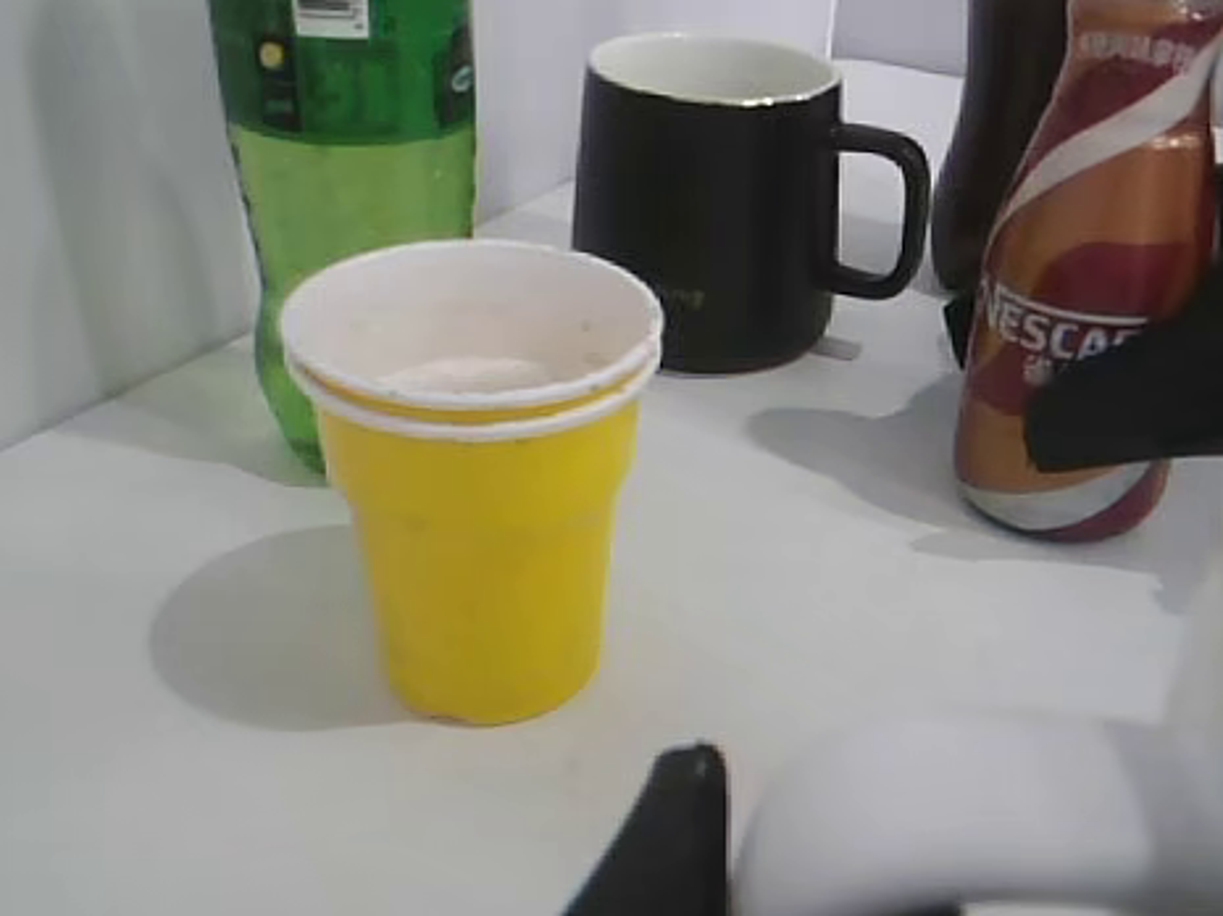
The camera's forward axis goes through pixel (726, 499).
Operator: Tell me the x, y and z of the black mug as seen from the camera, in centimeters, with x right, y down, z forward.
Robot: (-0.3, -10.3, 37.5)
Operator: Determine the vector, in centimeters, from the camera's origin to the cup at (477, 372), with components along x right, y down, z forward.
Robot: (-5.5, -2.7, 28.3)
